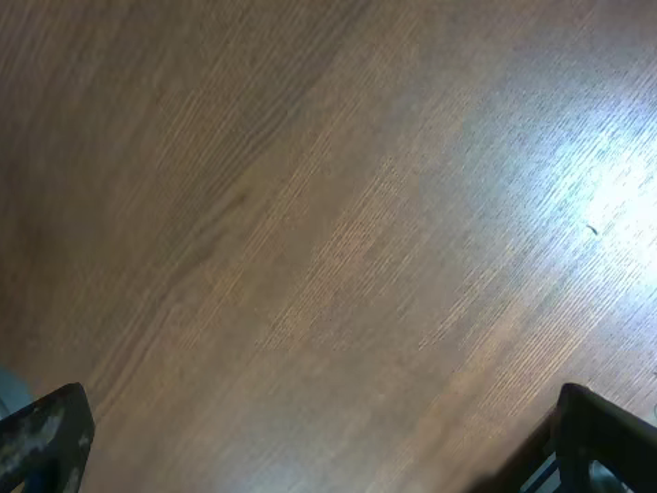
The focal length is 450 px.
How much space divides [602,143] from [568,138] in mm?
26

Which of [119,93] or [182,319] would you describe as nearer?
[119,93]

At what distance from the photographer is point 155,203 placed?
0.330 metres

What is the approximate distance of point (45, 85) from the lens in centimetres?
30.9

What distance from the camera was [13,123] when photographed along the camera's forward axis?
316 millimetres

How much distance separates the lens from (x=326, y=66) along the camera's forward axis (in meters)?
0.308

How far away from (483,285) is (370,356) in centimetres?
10.6

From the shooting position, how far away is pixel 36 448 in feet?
0.237

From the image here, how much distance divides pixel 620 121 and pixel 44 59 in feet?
1.346

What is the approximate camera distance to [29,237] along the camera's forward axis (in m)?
0.336

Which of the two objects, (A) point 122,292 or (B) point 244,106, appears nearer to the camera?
(B) point 244,106

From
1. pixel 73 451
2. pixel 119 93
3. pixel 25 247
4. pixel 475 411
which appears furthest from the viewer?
pixel 475 411

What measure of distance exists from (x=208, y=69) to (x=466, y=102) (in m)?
0.182

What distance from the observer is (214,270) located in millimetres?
343

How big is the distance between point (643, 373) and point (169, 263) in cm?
39.5

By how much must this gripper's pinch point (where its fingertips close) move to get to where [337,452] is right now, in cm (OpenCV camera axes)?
(0.8, 14.3, 28.7)

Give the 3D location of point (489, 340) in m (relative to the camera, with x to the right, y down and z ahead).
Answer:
(0.129, 0.076, 0.357)

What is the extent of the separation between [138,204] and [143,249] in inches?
1.37

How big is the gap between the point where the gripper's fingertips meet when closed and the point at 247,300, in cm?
26.2

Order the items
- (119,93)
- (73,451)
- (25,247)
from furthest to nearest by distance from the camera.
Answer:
(25,247) → (119,93) → (73,451)

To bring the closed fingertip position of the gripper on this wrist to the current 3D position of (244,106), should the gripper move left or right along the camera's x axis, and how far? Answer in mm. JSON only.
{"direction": "left", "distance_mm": 59}

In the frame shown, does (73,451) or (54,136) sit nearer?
(73,451)

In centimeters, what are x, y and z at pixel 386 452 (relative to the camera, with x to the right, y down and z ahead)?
(5.0, 17.8, 38.2)

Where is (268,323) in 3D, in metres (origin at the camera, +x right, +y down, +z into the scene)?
(-0.047, 0.061, 0.353)

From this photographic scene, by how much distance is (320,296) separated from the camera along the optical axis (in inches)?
13.69

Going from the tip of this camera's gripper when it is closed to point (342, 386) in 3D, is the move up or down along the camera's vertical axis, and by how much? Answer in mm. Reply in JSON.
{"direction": "down", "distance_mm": 81}

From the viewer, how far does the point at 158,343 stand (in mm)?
357
